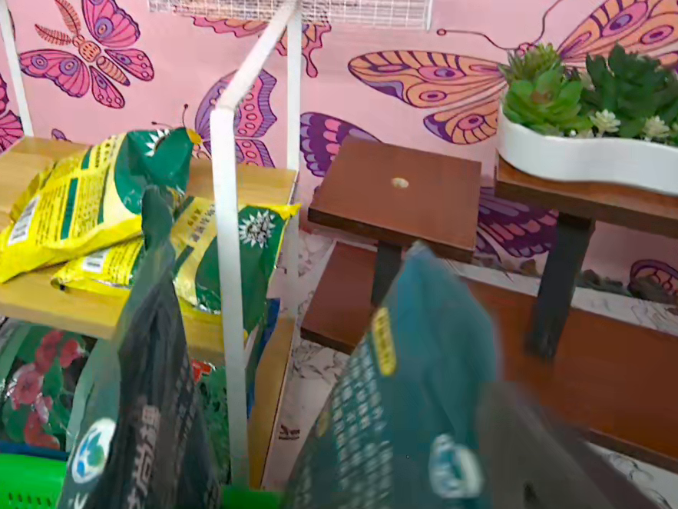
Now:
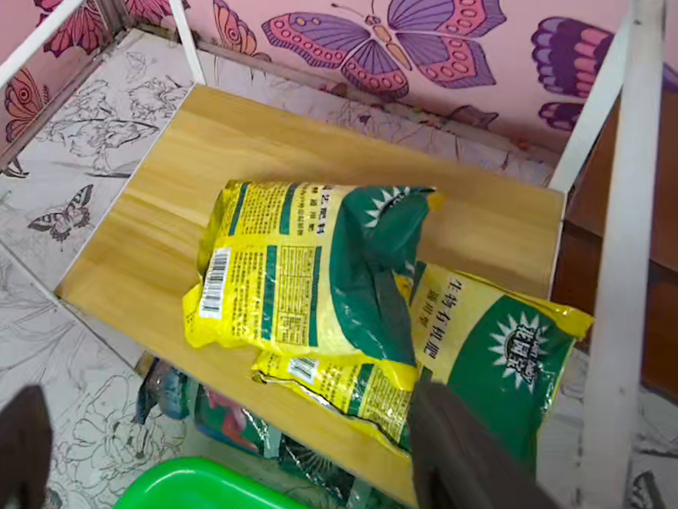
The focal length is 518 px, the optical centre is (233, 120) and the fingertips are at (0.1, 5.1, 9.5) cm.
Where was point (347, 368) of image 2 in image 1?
[128, 250]
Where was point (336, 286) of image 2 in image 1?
[119, 180]
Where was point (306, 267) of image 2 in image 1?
[99, 184]
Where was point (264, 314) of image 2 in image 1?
[64, 222]
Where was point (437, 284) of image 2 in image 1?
[201, 206]
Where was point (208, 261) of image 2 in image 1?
[20, 215]
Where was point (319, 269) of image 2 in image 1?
[108, 178]
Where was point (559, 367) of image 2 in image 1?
[279, 232]
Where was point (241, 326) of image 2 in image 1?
[44, 236]
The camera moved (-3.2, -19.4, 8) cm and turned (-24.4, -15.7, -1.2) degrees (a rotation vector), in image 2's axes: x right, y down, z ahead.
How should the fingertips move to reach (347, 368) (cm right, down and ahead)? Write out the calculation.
Same point in image 1: (128, 250)
Lens distortion: small
With the camera's turn undone = (128, 250) rotated by (24.4, 15.7, 1.2) degrees = (274, 23)
Parallax in y = 23 - 368 = -345 px
Pixels from centre = 23 - 120 = -97 px
Depth = (focal length · move down - pixels from centre · move ahead) / parallax = (518 · (-19.4) - (-97) · 8) / (-345) = (-10049.2 - (-776)) / (-345) = -9273.2 / (-345) = 26.9 cm
Right of the camera ≈ 5.9 cm
Down from the camera ≈ 12.0 cm
Offset = (right, down, depth) - fingertips = (5.9, 12.0, 26.9) - (0.1, 5.1, 9.5) = (5.8, 6.9, 17.4) cm
Would the fingertips close on that exact spot? no
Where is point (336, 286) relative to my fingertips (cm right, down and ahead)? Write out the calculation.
Same point in image 1: (119, 180)
Lens distortion: small
With the camera's turn undone = (119, 180) rotated by (24.4, 15.7, 1.2) degrees = (264, -47)
Parallax in y = -47 - 286 = -333 px
Pixels from centre = -47 - 120 = -167 px
Depth = (focal length · move down - pixels from centre · move ahead) / parallax = (518 · (-19.4) - (-167) · 8) / (-333) = (-10049.2 - (-1336)) / (-333) = -8713.2 / (-333) = 26.2 cm
Right of the camera ≈ 5.2 cm
Down from the camera ≈ 7.8 cm
Offset = (right, down, depth) - fingertips = (5.2, 7.8, 26.2) - (0.1, 5.1, 9.5) = (5.1, 2.7, 16.7) cm
Would the fingertips close on that exact spot? no
